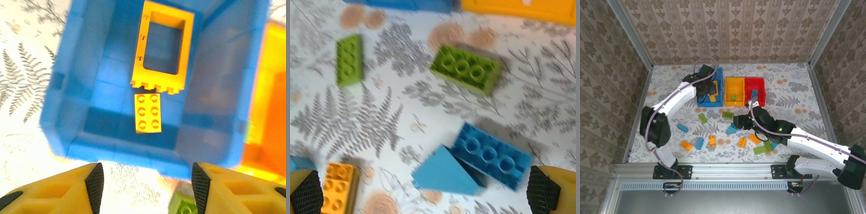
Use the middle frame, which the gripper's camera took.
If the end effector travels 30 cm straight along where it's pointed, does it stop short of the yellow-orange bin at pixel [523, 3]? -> nope
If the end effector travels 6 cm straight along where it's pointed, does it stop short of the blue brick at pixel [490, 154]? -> yep
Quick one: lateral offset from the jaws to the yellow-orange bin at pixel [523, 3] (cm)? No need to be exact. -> right: 9 cm
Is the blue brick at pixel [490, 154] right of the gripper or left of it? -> right
